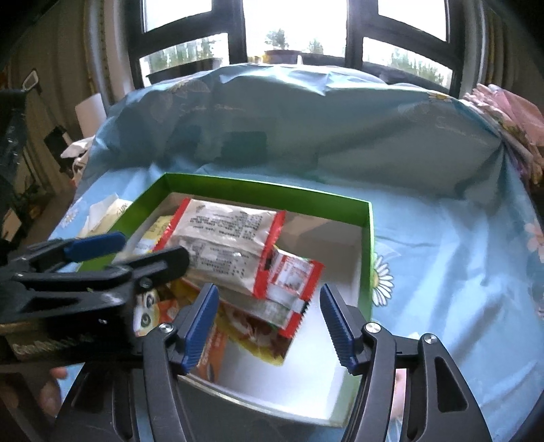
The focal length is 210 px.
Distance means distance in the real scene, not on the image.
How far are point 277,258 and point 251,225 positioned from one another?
31 mm

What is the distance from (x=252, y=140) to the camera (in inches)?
15.49

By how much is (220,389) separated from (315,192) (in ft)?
0.69

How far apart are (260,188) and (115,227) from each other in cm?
17.9

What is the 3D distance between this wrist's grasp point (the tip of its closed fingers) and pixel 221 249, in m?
0.04

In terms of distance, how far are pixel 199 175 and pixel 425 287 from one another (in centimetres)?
30.8

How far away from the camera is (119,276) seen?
0.222 ft

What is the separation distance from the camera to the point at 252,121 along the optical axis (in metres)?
0.38

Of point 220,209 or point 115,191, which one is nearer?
point 220,209

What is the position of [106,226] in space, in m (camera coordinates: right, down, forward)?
(-0.223, -0.009, 0.222)

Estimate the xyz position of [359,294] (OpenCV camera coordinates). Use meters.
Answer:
(0.075, 0.052, 0.160)

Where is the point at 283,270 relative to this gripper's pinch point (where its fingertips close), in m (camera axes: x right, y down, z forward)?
(0.008, -0.011, 0.015)

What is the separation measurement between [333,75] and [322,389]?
0.53m

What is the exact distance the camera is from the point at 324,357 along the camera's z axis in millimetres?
161

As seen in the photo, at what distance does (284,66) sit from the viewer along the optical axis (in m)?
0.37

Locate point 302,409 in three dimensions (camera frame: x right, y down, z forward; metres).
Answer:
(0.027, 0.147, 0.127)

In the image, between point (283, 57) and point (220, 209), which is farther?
point (283, 57)

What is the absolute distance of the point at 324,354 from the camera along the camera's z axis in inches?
6.39

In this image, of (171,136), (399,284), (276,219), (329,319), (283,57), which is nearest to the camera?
(329,319)

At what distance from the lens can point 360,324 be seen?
0.260 ft

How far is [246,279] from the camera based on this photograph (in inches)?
5.28

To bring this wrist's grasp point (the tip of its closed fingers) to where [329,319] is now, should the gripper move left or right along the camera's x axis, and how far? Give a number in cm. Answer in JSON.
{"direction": "right", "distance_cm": 2.9}

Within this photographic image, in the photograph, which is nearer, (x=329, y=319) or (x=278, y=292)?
(x=329, y=319)

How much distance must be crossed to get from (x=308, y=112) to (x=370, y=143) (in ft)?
0.43

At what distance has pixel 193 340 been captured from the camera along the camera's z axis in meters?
0.07

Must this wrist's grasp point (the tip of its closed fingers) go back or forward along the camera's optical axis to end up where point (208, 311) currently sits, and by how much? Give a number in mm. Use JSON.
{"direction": "back", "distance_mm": 33}

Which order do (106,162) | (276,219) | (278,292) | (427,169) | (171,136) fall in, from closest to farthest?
(278,292) → (276,219) → (427,169) → (171,136) → (106,162)
